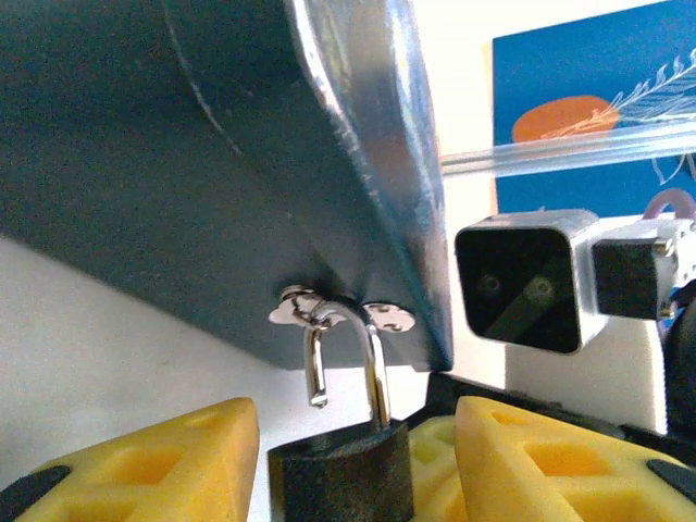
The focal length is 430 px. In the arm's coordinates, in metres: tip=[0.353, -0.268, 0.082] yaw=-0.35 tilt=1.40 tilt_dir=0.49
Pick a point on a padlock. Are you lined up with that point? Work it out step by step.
Padlock: pixel (339, 473)
Going straight down, the gripper lands at: (356, 417)
Error right in the image ≈ -0.010 m
Error up in the image ≈ -0.010 m
Image right, in the arm's axes = (cos(yaw), sin(yaw)) = (cos(-0.35), sin(-0.35)) = (0.939, -0.343)
Image up, in the arm's axes = (-sin(yaw), cos(yaw)) = (0.343, 0.939)
Move = error right × image right + error up × image up = -0.010 × (0.939, -0.343) + (-0.010) × (0.343, 0.939) = (-0.013, -0.006) m
Target = tip + move = (0.353, -0.268) + (-0.013, -0.006) = (0.340, -0.274) m
Distance to move = √((-0.013)² + (-0.006)²) = 0.014 m
Lined up (within 0.02 m)? 0.014 < 0.02, so yes
